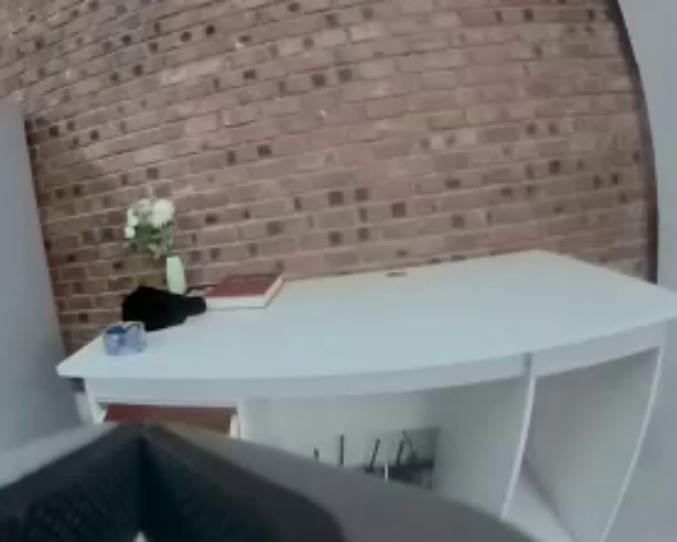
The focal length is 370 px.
### Checking: how far is the spot at (202, 332) from my camera right now? Round it. Reply in plain English.
Close to 75 cm.

### Which is closer: the spot at (109, 302), the spot at (8, 136)? Reply in plain English.
the spot at (8, 136)

### Depth of the spot at (195, 334) from the viewer? Round it. Reply in plain English.
The camera is 73 cm from the spot at (195, 334).

### Estimate the camera's range to the spot at (155, 221). Round it. Reply in plain English.
I'd say 96 cm.

### Give me the range from the camera to the spot at (60, 18). Round it. Reply in plain English.
The camera is 85 cm from the spot at (60, 18).

### I want to know how far the spot at (18, 268) is from the camera. Round it. Reply in plain English.
Estimated at 81 cm.

### Estimate the distance that separates the spot at (155, 221) and the spot at (195, 334). Round it. Reply in plain English.
It comes to 42 cm.

